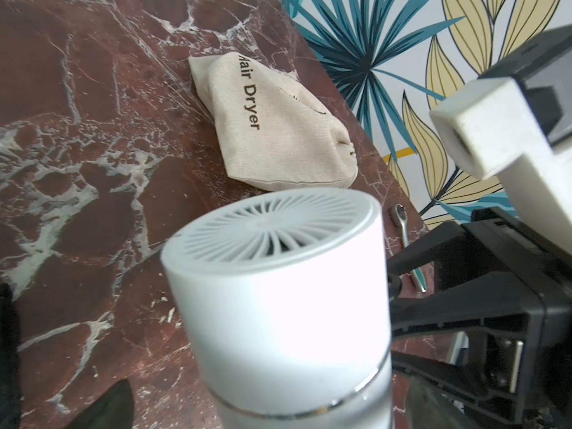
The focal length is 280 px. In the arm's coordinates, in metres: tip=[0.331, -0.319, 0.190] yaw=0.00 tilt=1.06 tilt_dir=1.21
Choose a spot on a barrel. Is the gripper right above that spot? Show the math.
Barrel: at (281, 306)
Spot straight below the gripper: (269, 388)
Gap right in the image ≈ -0.022 m, after correcting for the viewing angle (in raw pixels, the point is right of the landing spot)
Gap up in the image ≈ 0.015 m
Image right, in the arm's axes = (cos(yaw), sin(yaw)) = (cos(0.00), sin(0.00)) = (1.000, 0.000)
Image up, in the arm's axes = (-sin(yaw), cos(yaw)) = (0.000, 1.000)
Move = gap right * image right + gap up * image up = -0.022 * (1.000, 0.000) + 0.015 * (0.000, 1.000) = (-0.022, 0.015) m
Target = tip + move = (0.331, -0.319) + (-0.022, 0.015) = (0.309, -0.304) m
Length of the move = sqrt((-0.022)^2 + 0.015^2) = 0.027 m
Lined up (within 0.02 m)? 0.027 >= 0.02, so no
